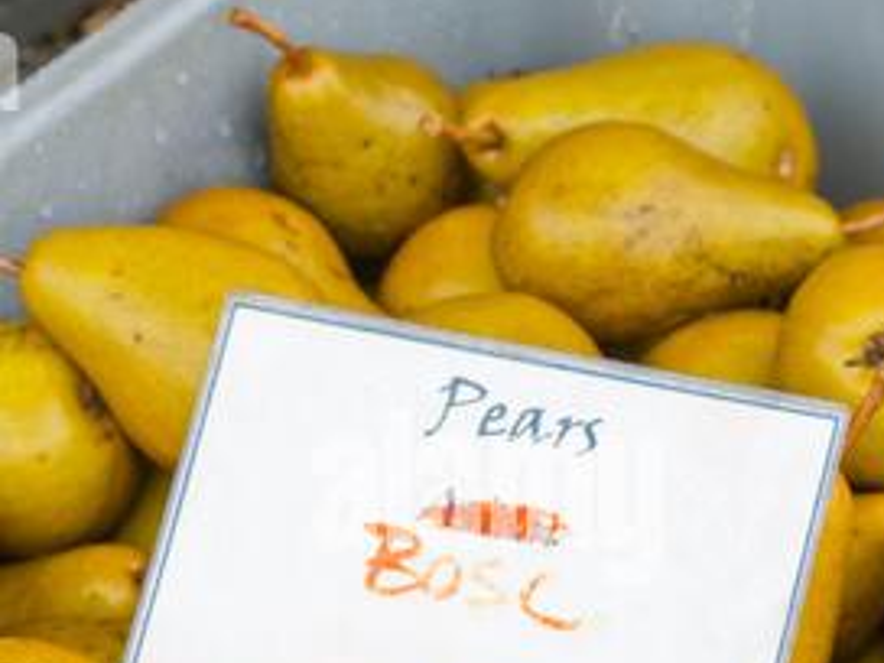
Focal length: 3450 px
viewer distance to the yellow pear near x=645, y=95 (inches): 40
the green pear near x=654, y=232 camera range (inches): 37
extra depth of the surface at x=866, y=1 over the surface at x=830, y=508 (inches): 8
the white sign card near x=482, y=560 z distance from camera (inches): 34
